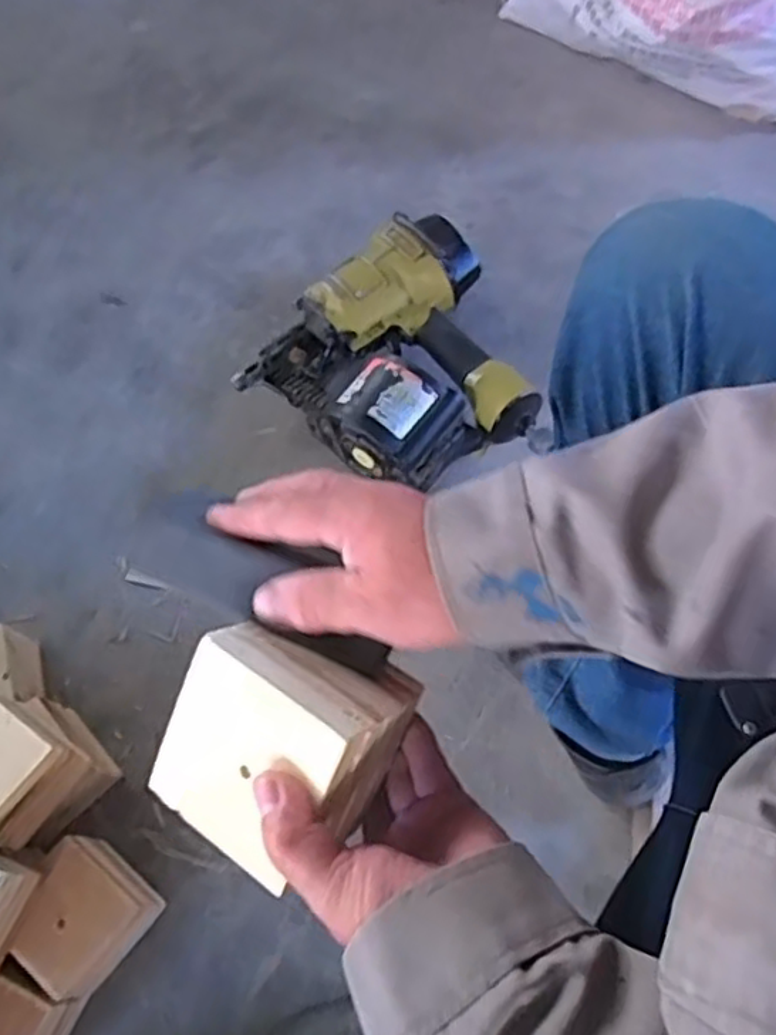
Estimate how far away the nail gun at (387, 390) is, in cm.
92.6
